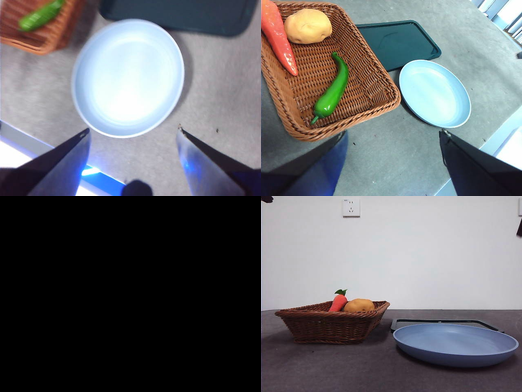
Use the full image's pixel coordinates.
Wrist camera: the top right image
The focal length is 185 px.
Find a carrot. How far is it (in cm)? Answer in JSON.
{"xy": [277, 39], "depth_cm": 32.5}
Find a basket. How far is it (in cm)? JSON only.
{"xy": [370, 81], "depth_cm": 38.1}
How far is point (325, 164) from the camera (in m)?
0.095
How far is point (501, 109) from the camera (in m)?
0.556
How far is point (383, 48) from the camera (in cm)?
49.5
